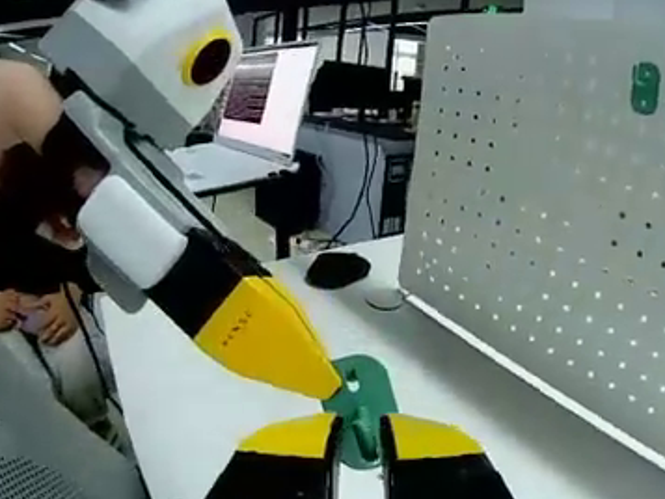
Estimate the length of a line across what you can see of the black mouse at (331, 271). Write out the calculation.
True size ≈ 9.2 cm
Edge pixels: (306, 271), (367, 271)
Size in the image = 367 - 306 = 61 px
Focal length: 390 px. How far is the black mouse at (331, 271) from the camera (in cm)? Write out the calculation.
Distance from the camera = focal length * true size / size in the image = 390 * 9.2 / 61 = 58.8 cm
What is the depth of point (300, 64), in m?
0.698
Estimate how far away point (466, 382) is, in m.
0.383
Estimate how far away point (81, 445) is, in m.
0.198
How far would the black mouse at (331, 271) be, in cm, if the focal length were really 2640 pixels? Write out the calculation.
Distance from the camera = focal length * true size / size in the image = 2640 * 9.2 / 61 = 398.2 cm
